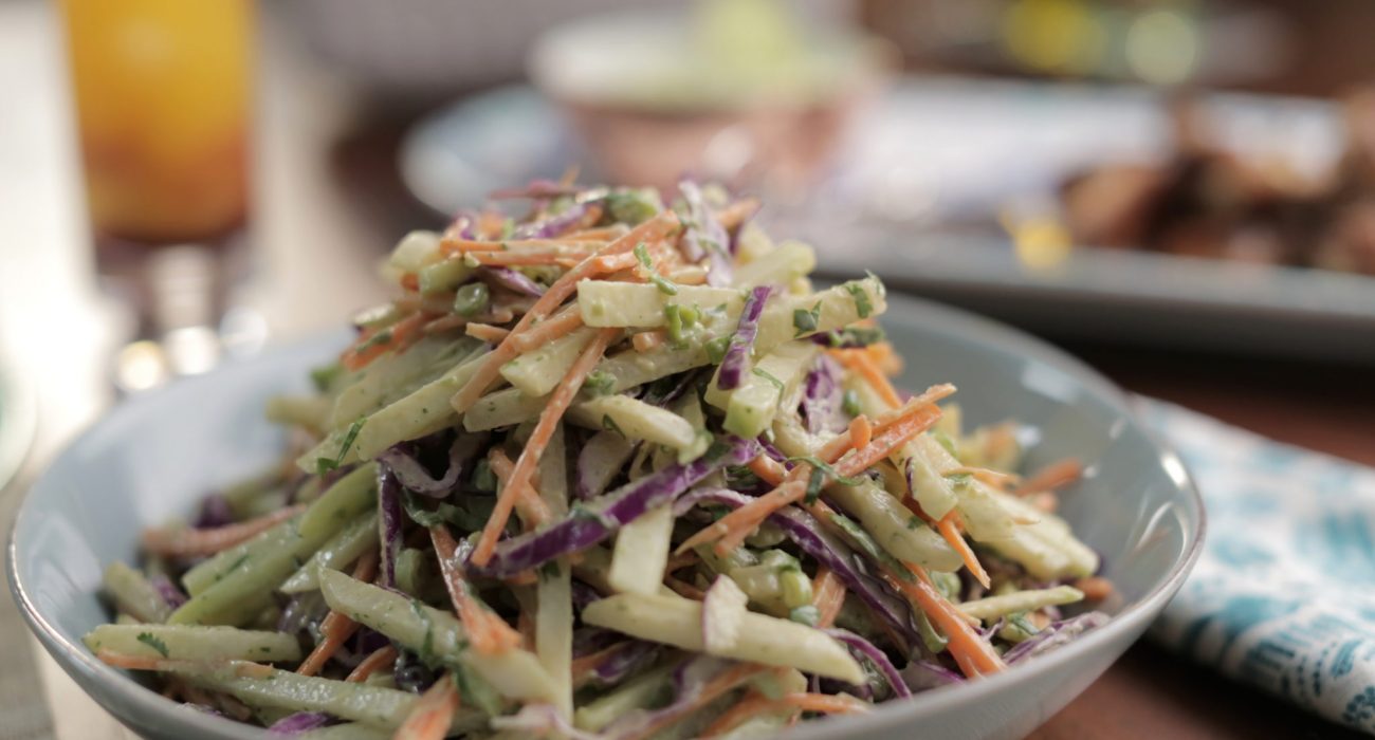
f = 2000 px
How far do you reckon the purple cabbage shred at (743, 340) is from the shredded carrot strip at (829, 455)? (Unit: m) Tell me briefly. ~0.023 m
Which is the more faraway one, the small copper bowl at (701, 102) or the shredded carrot strip at (829, 455)? Answer in a sentence. It would be the small copper bowl.
What does the purple cabbage shred at (743, 340) measure across? (Unit: m) Tell me briefly. Somewhere near 0.004 m.
